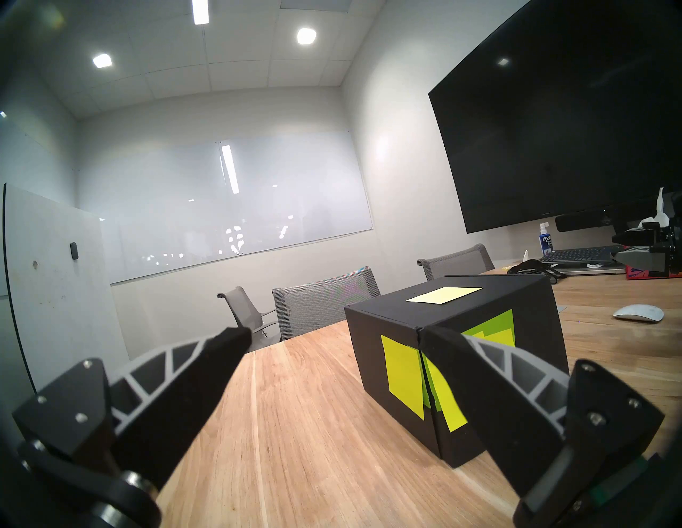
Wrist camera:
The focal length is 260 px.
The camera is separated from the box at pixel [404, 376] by 0.28 meters.
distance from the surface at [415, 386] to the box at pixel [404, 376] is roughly 0.02 meters
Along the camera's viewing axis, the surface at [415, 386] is 0.26 meters out.
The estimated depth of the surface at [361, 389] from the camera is 0.45 meters.
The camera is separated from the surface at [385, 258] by 2.87 meters.
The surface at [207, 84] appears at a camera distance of 2.37 meters.
